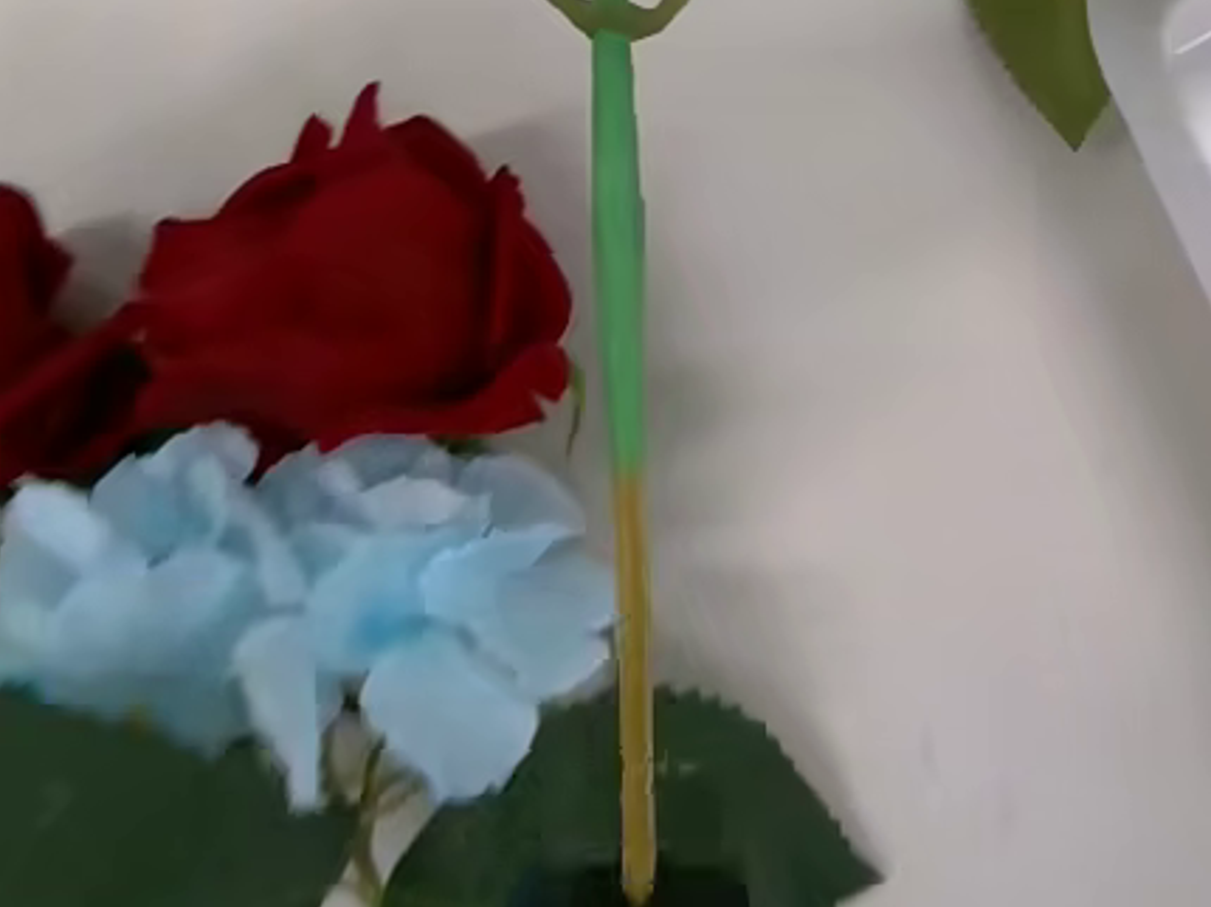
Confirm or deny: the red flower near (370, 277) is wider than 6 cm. Yes
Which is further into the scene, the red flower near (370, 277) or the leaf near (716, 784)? leaf
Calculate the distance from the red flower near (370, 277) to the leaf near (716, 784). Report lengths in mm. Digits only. 139
